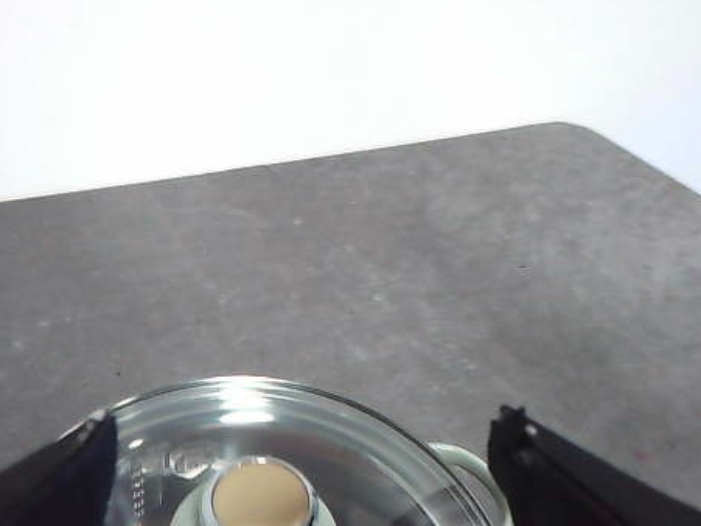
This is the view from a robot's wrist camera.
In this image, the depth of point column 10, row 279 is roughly 0.63 m.
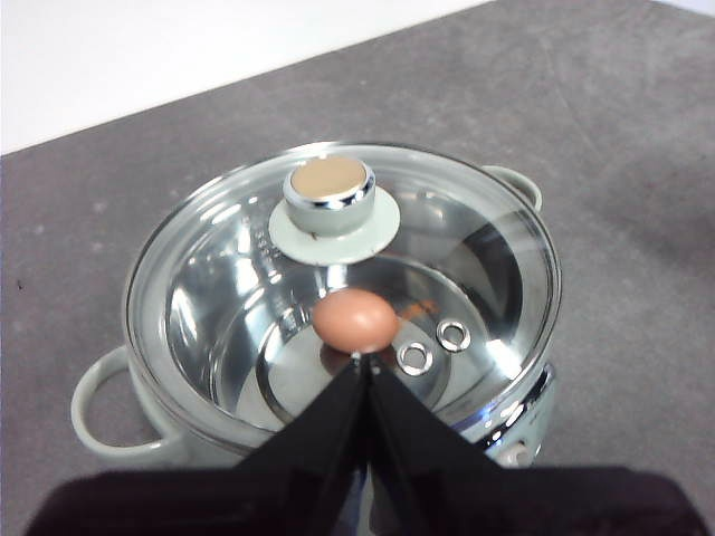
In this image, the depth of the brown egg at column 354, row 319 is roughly 0.29 m.
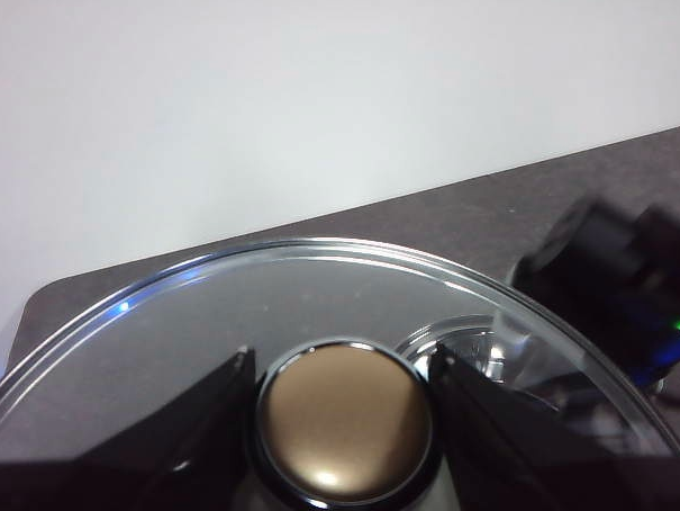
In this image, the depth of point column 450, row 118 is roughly 0.91 m.
